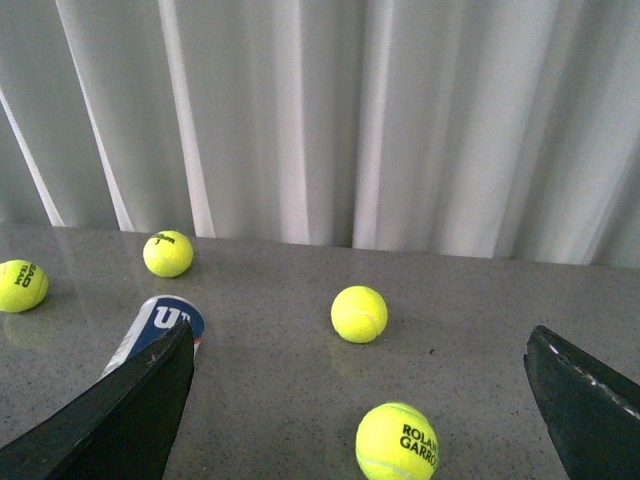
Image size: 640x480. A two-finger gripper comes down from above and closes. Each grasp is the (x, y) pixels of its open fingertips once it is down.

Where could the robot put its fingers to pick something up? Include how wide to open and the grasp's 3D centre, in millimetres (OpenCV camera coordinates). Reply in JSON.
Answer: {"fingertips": [[326, 313], [392, 317]], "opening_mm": 80, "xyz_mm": [46, 85, 477]}

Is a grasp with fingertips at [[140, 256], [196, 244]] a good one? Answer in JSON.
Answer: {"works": true}

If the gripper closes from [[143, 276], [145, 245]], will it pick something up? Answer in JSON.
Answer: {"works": false, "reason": "slips"}

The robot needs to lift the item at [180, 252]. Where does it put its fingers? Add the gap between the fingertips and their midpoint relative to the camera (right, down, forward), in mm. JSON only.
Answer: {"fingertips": [[141, 257], [196, 253]], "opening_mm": 79, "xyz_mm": [-224, 16, 586]}

